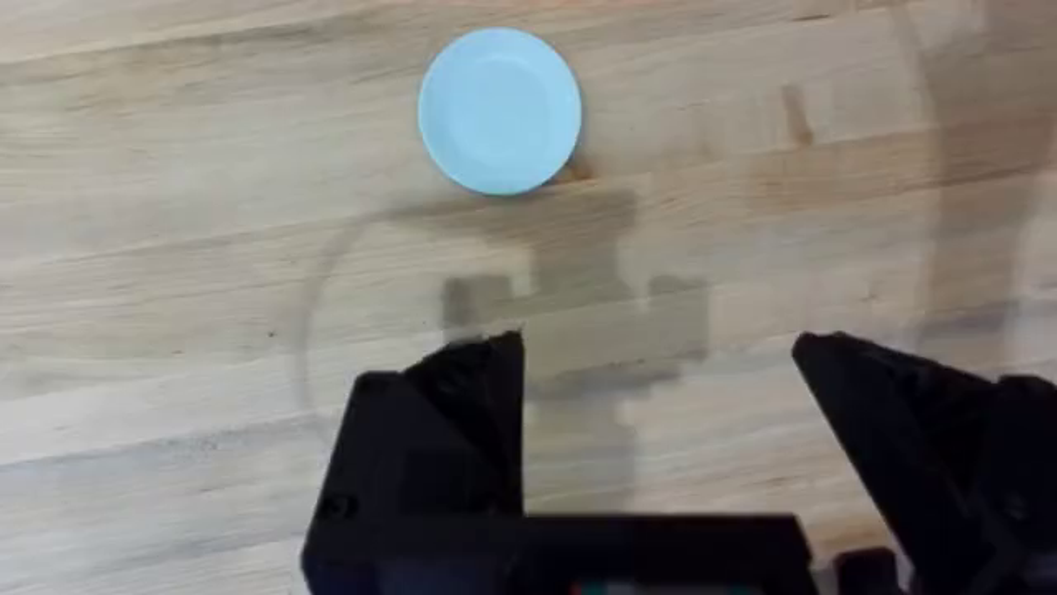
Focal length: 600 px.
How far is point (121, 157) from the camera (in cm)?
42.1
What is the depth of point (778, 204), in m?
0.45
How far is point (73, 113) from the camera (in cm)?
41.7
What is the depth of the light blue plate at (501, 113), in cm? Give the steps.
Actual size ≈ 11.6 cm
Edge pixels: (417, 112), (582, 112)
Size in the image = 582 − 417 = 165 px
Distance = focal length × actual size ÷ size in the image = 600 × 11.6 ÷ 165 = 42.2 cm
